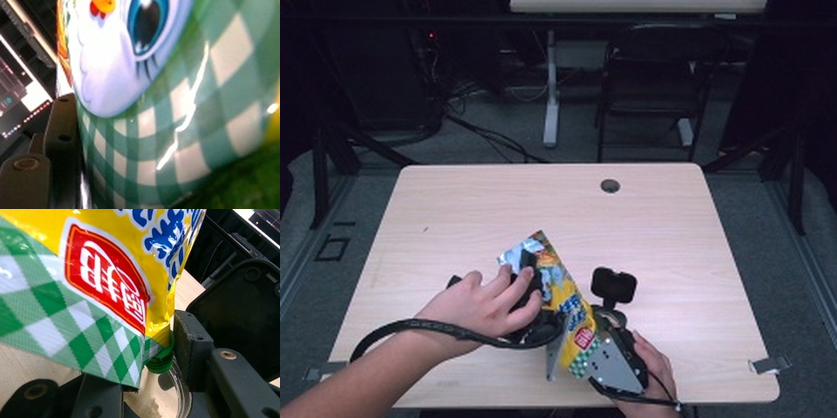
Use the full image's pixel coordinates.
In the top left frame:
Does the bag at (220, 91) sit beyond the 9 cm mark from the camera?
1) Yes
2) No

2)

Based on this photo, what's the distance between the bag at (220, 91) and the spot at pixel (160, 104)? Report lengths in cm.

1.4 cm

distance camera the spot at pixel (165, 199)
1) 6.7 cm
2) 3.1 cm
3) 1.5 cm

1)

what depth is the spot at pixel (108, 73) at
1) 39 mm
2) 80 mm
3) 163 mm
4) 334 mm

2)

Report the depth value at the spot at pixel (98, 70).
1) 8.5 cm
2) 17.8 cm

1)

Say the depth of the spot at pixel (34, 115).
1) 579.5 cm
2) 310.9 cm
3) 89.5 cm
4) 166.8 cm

4)

